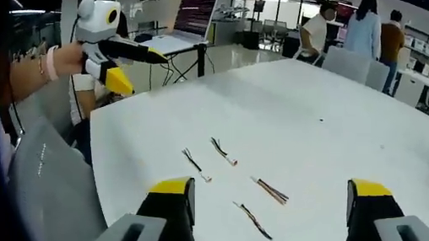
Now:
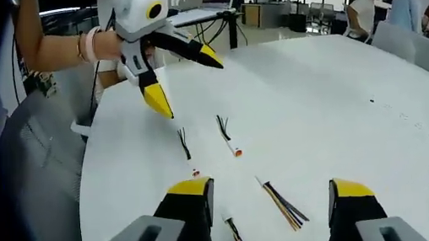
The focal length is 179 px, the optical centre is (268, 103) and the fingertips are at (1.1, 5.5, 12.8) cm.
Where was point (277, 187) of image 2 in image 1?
[265, 182]
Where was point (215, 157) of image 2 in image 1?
[219, 168]
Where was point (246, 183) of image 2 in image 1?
[244, 183]
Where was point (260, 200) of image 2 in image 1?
[257, 193]
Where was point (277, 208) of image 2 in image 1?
[269, 195]
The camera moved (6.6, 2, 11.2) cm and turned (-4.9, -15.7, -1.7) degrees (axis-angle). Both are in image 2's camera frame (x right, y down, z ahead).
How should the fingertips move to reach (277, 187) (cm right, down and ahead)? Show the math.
In image 1: (265, 182)
Lens distortion: small
Corrected for the turn = (265, 182) rotated by (4.9, 15.7, 1.7) degrees = (312, 167)
Parallax in x = 312 - 277 = 35 px
Pixels from centre = 312 - 268 = 44 px
Depth = (focal length * move right - pixels from centre * move ahead) / parallax = (179 * 6.6 - 44 * 11.2) / 35 = (1181.4 - 492.8) / 35 = 688.6 / 35 = 19.7 cm
Right of the camera ~ 1.0 cm
Down from the camera ~ 10.1 cm
Offset = (right, down, depth) - fingertips = (1.0, 10.1, 19.7) - (1.1, 5.5, 12.8) = (-0.1, 4.6, 6.9) cm
Is that point where the fingertips would close? no
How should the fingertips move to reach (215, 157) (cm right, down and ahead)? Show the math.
In image 1: (219, 168)
Lens distortion: small
Corrected for the turn = (219, 168) rotated by (4.9, 15.7, 1.7) degrees = (268, 148)
Parallax in x = 268 - 215 = 53 px
Pixels from centre = 268 - 268 = 0 px
Depth = (focal length * move right - pixels from centre * move ahead) / parallax = (179 * 6.6 - 0 * 11.2) / 53 = (1181.4 - 0) / 53 = 1181.4 / 53 = 22.3 cm
Right of the camera ~ -7.0 cm
Down from the camera ~ 7.2 cm
Offset = (right, down, depth) - fingertips = (-7.0, 7.2, 22.3) - (1.1, 5.5, 12.8) = (-8.1, 1.7, 9.5) cm
Is that point where the fingertips would close? no
